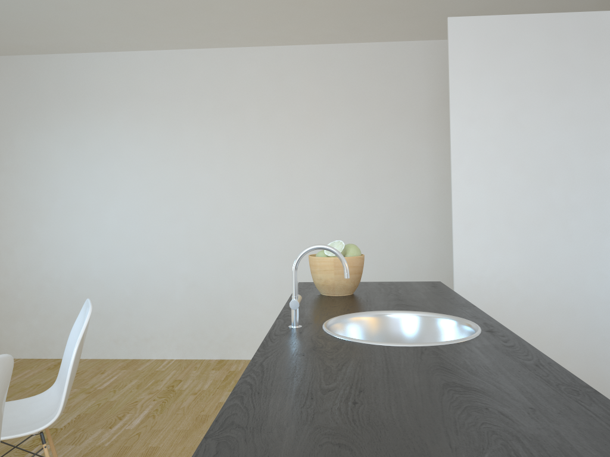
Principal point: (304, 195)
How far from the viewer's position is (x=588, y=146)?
3.05 m

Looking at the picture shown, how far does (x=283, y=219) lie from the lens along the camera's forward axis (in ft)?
14.9

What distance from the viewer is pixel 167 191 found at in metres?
4.60

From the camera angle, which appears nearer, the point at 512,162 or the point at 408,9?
the point at 512,162

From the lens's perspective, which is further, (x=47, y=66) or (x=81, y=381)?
(x=47, y=66)

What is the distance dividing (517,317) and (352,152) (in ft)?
6.52

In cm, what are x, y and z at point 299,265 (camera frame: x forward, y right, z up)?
(450, -4, -60)

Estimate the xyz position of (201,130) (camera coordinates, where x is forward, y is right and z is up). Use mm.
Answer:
(4602, -902, 565)

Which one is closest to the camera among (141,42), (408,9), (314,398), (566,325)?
(314,398)

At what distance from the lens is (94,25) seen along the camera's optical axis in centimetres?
402

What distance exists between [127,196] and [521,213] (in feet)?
10.6

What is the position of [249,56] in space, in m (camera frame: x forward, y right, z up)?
(4.59, -0.48, 1.21)

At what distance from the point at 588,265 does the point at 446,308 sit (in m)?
1.86

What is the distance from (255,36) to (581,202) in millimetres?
2725

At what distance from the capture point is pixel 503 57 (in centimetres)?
310

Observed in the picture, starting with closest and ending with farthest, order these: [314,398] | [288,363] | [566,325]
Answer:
[314,398] < [288,363] < [566,325]

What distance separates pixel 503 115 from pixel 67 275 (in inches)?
149

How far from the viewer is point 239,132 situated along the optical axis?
15.0ft

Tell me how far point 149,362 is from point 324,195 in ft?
6.74

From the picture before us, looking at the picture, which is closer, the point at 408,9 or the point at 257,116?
the point at 408,9

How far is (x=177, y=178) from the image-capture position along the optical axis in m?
4.60

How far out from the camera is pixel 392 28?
13.7ft

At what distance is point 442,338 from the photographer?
4.82ft
